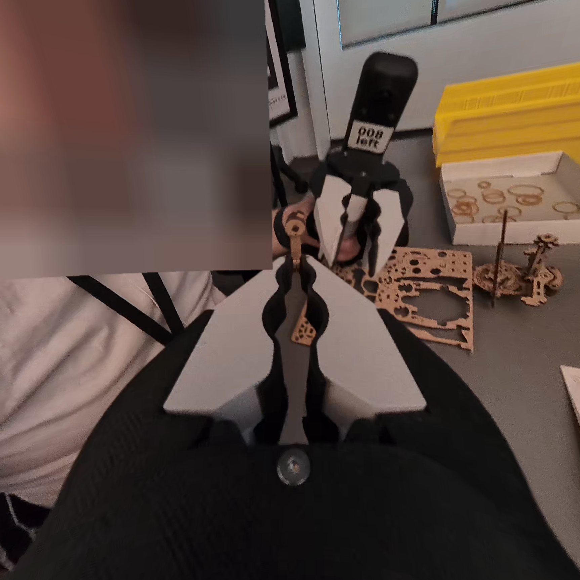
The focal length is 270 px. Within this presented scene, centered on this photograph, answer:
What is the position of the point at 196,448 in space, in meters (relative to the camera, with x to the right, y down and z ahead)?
(-0.019, 0.033, 0.059)

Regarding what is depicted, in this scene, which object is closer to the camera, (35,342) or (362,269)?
(35,342)

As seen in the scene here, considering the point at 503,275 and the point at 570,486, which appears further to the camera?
the point at 503,275

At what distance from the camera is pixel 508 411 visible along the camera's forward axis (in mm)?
221

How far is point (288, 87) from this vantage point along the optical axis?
0.810m

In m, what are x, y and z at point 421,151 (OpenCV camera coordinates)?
(0.293, -0.312, 0.578)

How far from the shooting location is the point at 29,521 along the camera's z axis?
0.383 metres

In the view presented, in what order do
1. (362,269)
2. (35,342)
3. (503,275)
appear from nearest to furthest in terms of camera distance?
(35,342) → (503,275) → (362,269)

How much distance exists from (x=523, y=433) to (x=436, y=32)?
2.854 metres

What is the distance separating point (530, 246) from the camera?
329 millimetres

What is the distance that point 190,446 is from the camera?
0.059 meters

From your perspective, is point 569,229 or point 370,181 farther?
point 569,229

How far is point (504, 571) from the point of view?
40 mm

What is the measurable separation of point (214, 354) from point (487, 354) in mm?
277

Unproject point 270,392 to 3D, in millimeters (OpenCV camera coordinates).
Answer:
(-5, 27, 73)

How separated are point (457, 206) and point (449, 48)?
2529 mm

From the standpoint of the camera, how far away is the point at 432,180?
1.601ft

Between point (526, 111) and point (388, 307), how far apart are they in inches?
14.34

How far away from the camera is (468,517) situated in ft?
0.147

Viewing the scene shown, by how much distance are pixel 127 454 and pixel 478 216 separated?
47.8 centimetres

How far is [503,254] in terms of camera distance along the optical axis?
0.331 m

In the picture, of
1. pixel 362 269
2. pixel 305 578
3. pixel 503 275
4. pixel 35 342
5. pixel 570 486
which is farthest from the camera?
pixel 362 269
